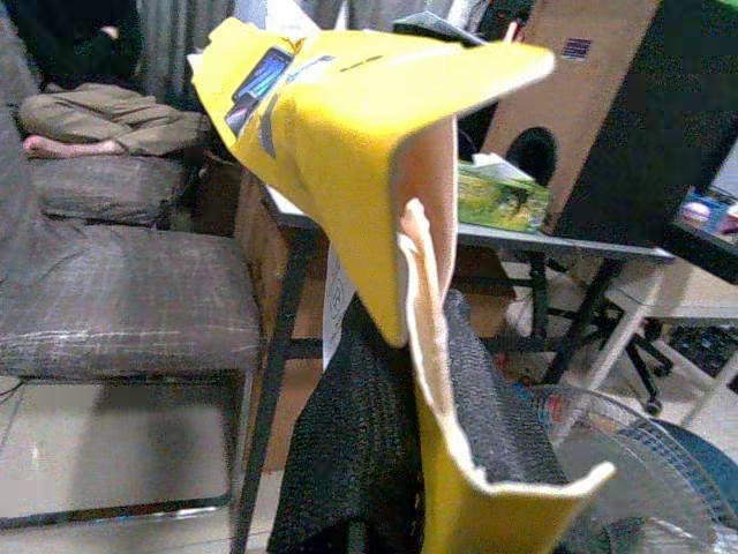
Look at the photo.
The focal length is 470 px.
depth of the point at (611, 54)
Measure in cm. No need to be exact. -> That's 68 centimetres.
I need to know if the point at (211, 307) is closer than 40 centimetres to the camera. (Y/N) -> N
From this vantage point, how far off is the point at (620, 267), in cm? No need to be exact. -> The point at (620, 267) sits about 90 centimetres away.
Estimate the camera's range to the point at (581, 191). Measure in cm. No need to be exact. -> About 73 centimetres.
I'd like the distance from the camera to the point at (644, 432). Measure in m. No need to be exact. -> Roughly 0.71 metres from the viewpoint.
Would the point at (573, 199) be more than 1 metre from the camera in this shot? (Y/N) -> N
